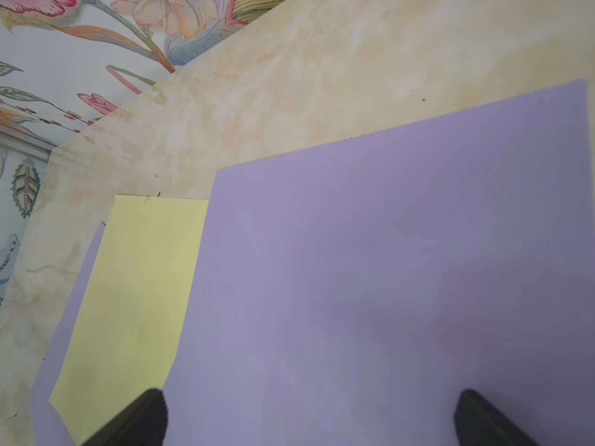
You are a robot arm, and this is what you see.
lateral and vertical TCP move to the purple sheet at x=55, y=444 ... left by 0.22 m, then down by 0.18 m
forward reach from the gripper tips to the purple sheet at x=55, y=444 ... 0.10 m
